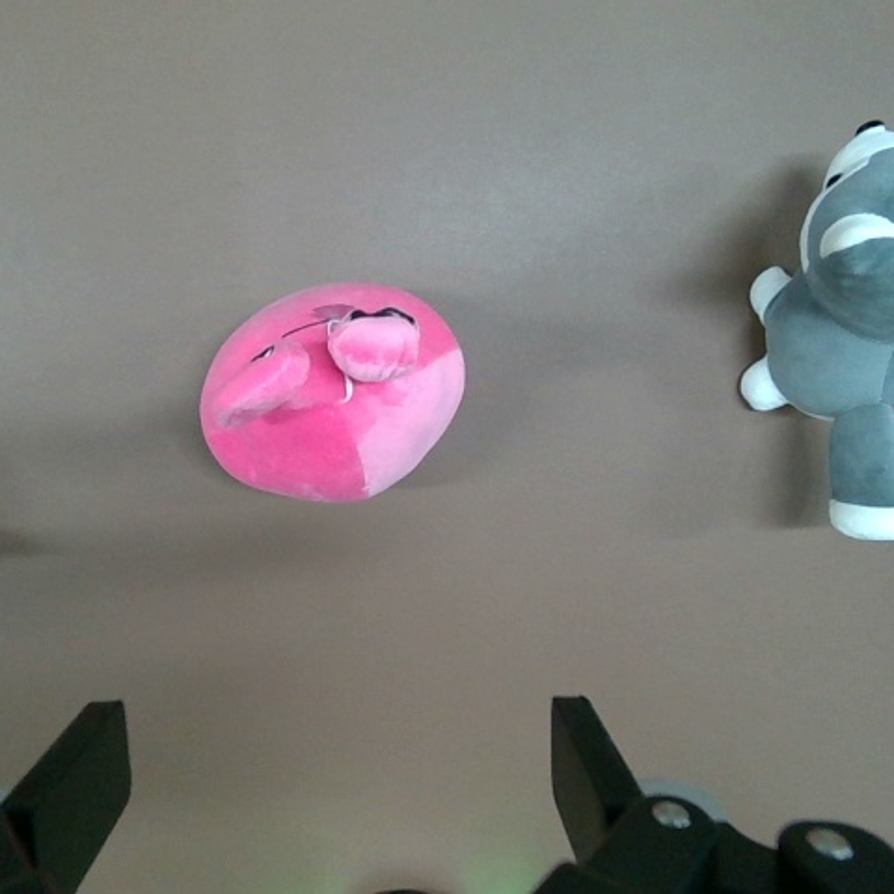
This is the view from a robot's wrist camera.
Please give the three-axis offset from the jaws to the pink plush near (332, 392).
left: 2.0 cm, up: 6.3 cm, forward: 27.3 cm

Seen from my wrist camera, is the toy near (891, 259) above or below my line, and how far?
up: 14.0 cm

How much reach is still needed along the approach axis to get level with the toy near (891, 259)?
26.4 cm

Identify whether the toy near (891, 259) is left or right of the gripper in the image.
right

